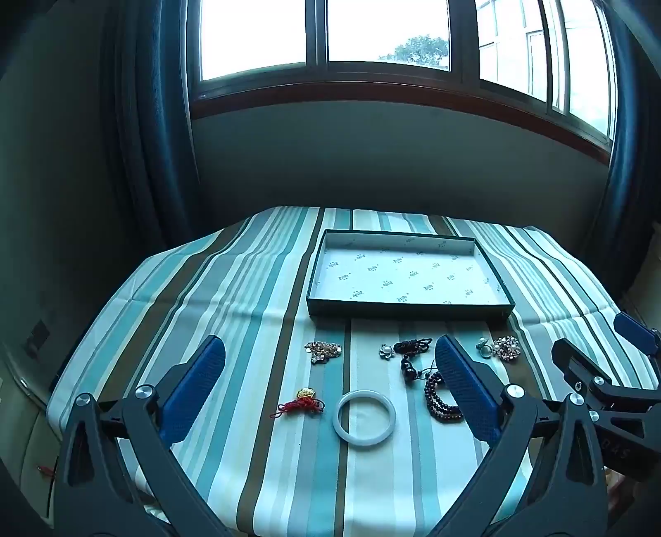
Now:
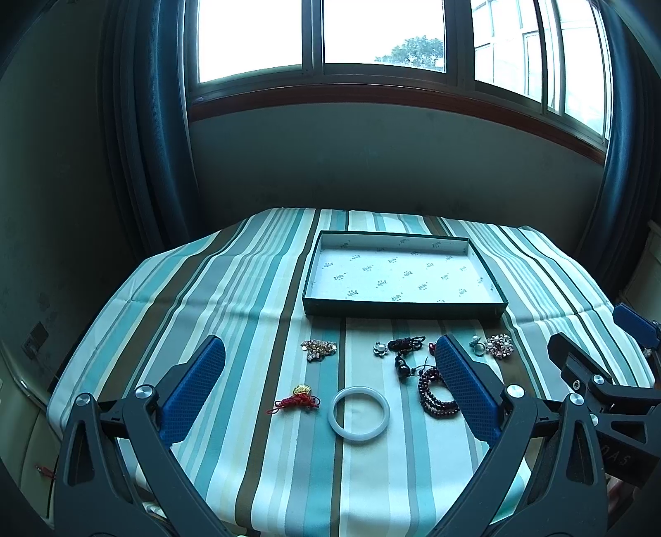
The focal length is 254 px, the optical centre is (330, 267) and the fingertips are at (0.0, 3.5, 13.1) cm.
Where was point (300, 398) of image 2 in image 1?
[304, 401]
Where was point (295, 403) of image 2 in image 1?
[298, 406]
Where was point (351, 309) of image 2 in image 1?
[356, 310]
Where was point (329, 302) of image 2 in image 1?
[334, 302]
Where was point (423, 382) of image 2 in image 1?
[429, 386]
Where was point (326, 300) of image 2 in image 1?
[331, 300]
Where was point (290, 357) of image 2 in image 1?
[293, 359]
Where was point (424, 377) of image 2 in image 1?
[430, 381]
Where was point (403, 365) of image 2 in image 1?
[409, 368]
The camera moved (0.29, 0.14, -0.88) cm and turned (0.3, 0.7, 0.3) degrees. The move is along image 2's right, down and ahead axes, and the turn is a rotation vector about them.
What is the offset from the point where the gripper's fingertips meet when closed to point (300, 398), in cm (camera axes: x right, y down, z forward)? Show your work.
Same point in image 1: (304, 401)
Lens distortion: too large to triangulate
Depth: about 26.2 cm
Right of the camera: about -3.4 cm
Down from the camera: about 15.0 cm
From the fingertips = (right, down, depth) - fingertips = (-3.4, 15.0, 26.2) - (0.0, 3.5, 13.1) = (-3.4, 11.5, 13.1) cm
Would the fingertips close on that exact spot? no
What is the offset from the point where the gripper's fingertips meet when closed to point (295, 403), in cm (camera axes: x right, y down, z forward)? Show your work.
Same point in image 1: (298, 406)
Lens distortion: too large to triangulate
Depth: about 26.0 cm
Right of the camera: about -4.1 cm
Down from the camera: about 15.6 cm
From the fingertips = (right, down, depth) - fingertips = (-4.1, 15.6, 26.0) - (0.0, 3.5, 13.1) = (-4.1, 12.1, 12.9) cm
Would the fingertips close on that exact spot? no
